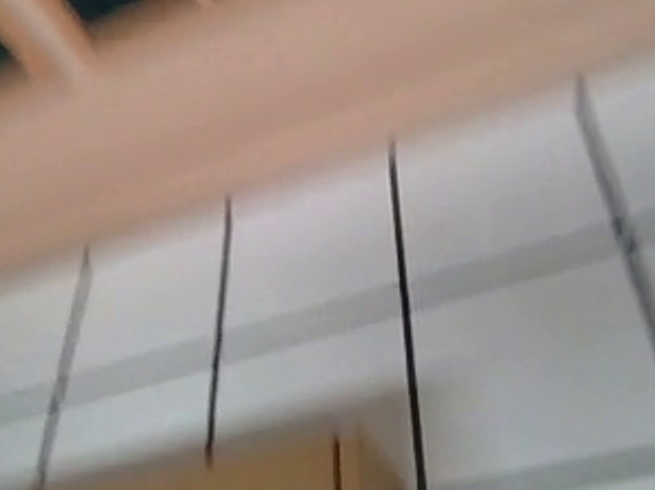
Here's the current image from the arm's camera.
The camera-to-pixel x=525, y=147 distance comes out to 43.4 centimeters.
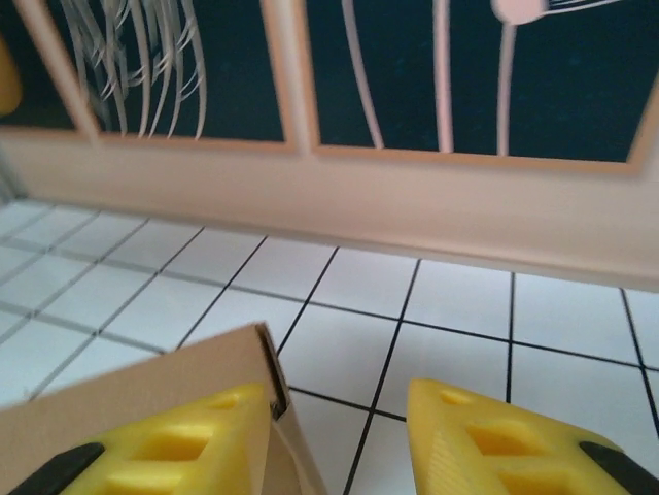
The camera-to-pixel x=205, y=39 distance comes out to 44.8 centimeters.
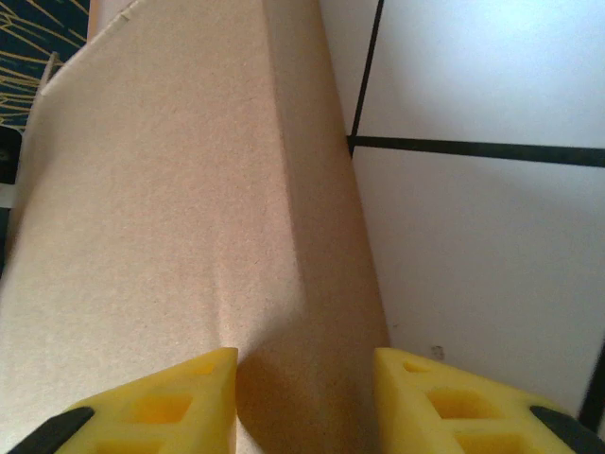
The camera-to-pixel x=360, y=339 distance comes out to 10.6 centimeters.
